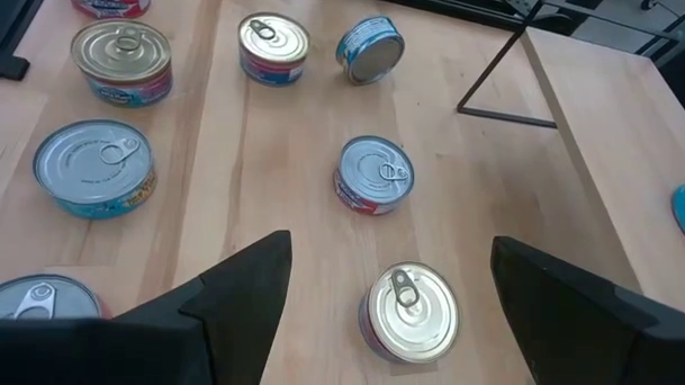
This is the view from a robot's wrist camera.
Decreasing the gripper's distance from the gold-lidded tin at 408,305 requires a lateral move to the right.
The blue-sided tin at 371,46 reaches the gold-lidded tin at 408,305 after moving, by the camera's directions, 3 centimeters right, 27 centimeters down and 11 centimeters back.
